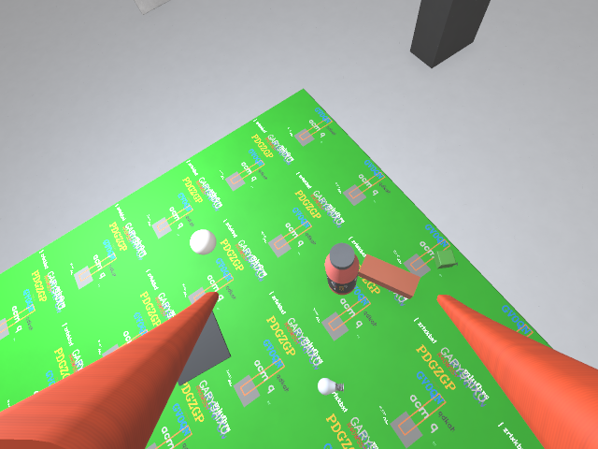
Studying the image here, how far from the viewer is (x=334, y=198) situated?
56.8cm

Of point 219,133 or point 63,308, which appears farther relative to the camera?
point 219,133

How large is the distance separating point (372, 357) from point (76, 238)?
56.7 cm

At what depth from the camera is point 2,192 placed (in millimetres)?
1674

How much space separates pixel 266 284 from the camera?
52.4 cm

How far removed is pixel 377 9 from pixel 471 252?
4.856 ft

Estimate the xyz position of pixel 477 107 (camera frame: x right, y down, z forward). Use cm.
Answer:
(84.3, -55.2, 151.1)

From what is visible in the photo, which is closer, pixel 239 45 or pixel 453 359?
pixel 453 359

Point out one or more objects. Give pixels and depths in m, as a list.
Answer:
- ball (203, 241): 0.523 m
- tile (206, 352): 0.492 m
- block (389, 276): 0.479 m
- bulb (329, 386): 0.439 m
- bottle (342, 268): 0.383 m

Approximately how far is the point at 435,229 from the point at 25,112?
2370 mm

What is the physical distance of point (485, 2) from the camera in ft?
4.77

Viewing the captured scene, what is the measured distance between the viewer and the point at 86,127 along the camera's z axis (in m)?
1.77

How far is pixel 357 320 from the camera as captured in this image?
0.49m

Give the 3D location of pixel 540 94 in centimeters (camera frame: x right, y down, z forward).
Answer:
(112.6, -60.8, 149.6)

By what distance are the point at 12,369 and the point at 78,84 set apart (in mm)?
1956

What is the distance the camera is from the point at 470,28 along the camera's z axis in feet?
5.08

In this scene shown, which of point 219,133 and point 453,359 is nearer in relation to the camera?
point 453,359

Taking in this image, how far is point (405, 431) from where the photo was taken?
0.43 m
